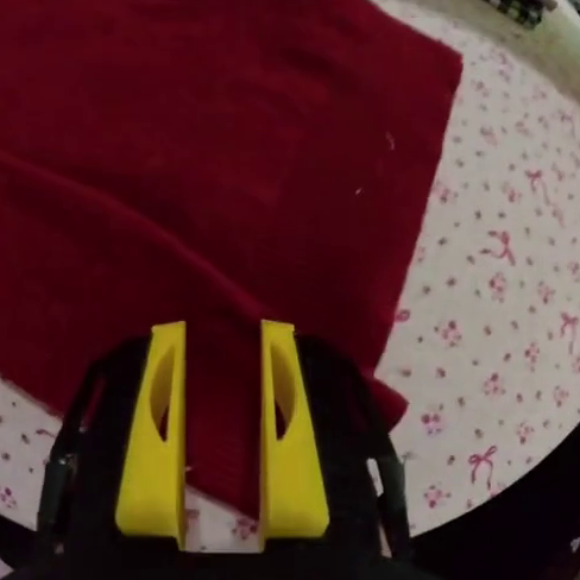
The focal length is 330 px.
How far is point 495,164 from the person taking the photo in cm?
23.3

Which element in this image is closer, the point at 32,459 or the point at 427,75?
the point at 32,459

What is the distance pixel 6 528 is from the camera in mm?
135

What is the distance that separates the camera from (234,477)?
0.170 meters

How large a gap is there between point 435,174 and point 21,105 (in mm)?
311

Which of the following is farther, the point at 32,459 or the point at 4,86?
the point at 4,86

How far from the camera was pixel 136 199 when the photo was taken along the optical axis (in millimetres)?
181

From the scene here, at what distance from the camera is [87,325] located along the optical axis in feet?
0.562

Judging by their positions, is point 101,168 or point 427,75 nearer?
point 101,168

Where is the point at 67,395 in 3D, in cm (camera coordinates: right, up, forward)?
(-13.4, -6.2, 16.3)

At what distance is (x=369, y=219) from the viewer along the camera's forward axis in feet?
0.653

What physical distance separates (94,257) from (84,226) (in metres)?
0.021

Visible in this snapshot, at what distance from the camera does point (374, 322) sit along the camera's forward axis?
192 mm

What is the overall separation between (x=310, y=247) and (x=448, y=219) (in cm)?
10.4

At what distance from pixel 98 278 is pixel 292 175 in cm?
13.2

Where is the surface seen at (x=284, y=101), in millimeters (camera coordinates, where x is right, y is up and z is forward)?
(1, 125, 206)

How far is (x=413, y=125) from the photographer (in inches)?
8.60

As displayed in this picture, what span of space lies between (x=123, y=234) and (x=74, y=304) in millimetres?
53

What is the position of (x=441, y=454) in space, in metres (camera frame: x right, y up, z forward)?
(0.102, -0.100, 0.188)

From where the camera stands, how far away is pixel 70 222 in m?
0.174

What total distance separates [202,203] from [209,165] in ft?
0.084
